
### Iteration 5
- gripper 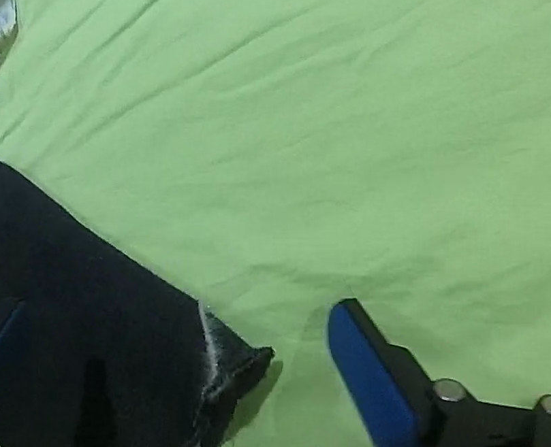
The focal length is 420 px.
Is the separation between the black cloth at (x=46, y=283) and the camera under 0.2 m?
Yep.
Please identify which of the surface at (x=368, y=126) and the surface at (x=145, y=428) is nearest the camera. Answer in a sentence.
Looking at the surface at (x=368, y=126) and the surface at (x=145, y=428), the camera sits closer to the surface at (x=145, y=428).
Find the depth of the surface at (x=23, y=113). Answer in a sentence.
The camera's distance to the surface at (x=23, y=113) comes out to 0.220 m.
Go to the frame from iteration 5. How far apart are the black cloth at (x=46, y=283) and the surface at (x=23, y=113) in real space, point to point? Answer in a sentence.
The distance of the black cloth at (x=46, y=283) from the surface at (x=23, y=113) is about 0.134 m.

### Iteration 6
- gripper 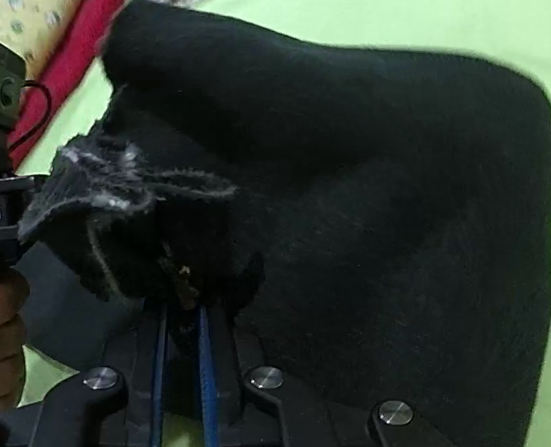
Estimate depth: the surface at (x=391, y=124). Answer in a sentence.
The distance from the camera to the surface at (x=391, y=124) is 0.141 m.
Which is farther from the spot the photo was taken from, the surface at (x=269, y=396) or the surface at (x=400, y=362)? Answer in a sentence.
Between the surface at (x=269, y=396) and the surface at (x=400, y=362), the object deeper in the scene is the surface at (x=400, y=362).

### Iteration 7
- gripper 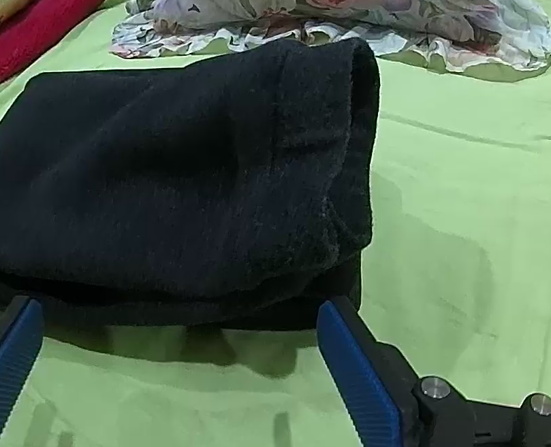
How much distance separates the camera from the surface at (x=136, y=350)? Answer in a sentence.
The depth of the surface at (x=136, y=350) is 0.191 m.
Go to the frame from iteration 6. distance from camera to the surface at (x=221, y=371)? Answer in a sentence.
The surface at (x=221, y=371) appears at a camera distance of 0.081 m.
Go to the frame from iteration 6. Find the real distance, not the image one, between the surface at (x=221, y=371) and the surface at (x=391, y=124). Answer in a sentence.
As the crow flies, the surface at (x=221, y=371) to the surface at (x=391, y=124) is 0.101 m.
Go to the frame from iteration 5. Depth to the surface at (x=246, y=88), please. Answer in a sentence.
The distance between the lens and the surface at (x=246, y=88) is 0.169 m.
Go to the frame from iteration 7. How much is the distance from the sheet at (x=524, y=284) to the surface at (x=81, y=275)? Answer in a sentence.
A string stretched from the sheet at (x=524, y=284) to the surface at (x=81, y=275) would measure 0.209 m.
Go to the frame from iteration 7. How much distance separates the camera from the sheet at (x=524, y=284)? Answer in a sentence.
Relative to the camera, the sheet at (x=524, y=284) sits at a depth of 0.180 m.
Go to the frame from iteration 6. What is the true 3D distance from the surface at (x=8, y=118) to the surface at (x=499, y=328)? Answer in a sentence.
The distance separating the surface at (x=8, y=118) and the surface at (x=499, y=328) is roughly 0.198 m.
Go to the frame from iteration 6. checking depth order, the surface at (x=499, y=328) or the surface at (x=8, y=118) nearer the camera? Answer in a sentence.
Between the surface at (x=8, y=118) and the surface at (x=499, y=328), the nearer to the camera turns out to be the surface at (x=499, y=328).
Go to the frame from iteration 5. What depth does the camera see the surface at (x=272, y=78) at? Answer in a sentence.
The distance between the lens and the surface at (x=272, y=78) is 0.166 m.
